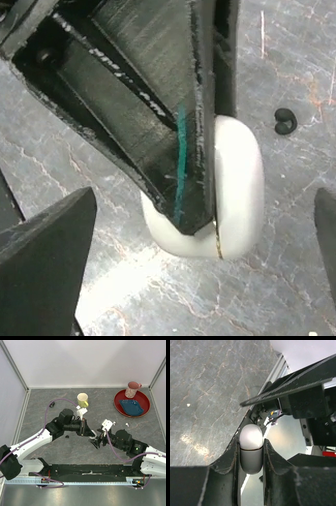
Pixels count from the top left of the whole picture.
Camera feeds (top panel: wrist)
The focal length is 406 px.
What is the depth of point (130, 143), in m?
0.132
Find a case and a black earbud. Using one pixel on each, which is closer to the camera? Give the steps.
Case: pixel (238, 188), depth ≈ 13.6 cm
Black earbud: pixel (283, 120), depth ≈ 39.4 cm
Comparison: 13.6 < 39.4
Closer to the camera: case
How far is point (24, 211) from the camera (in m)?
0.381
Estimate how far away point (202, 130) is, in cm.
12.3
